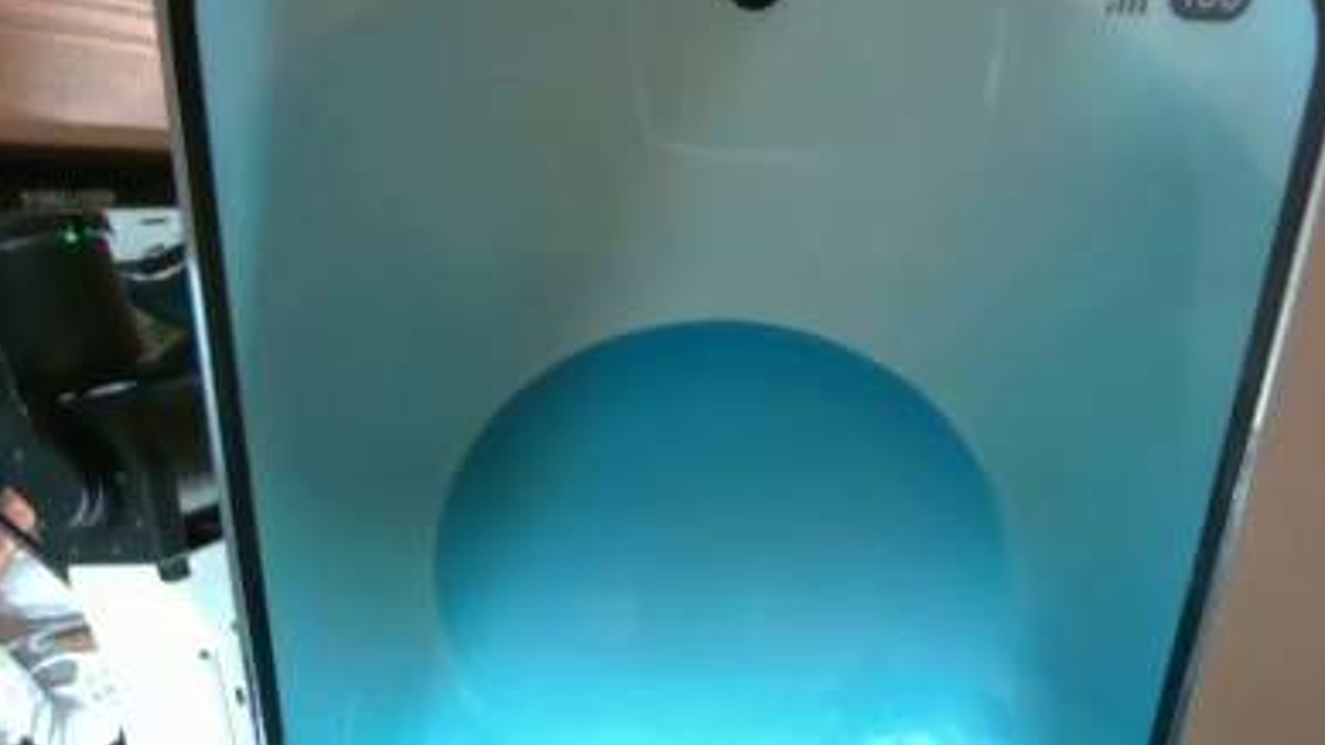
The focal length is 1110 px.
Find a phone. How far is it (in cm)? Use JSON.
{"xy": [752, 193], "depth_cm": 6.9}
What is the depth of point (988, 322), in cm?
7.2
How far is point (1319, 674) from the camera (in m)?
0.84
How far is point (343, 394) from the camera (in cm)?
7.3
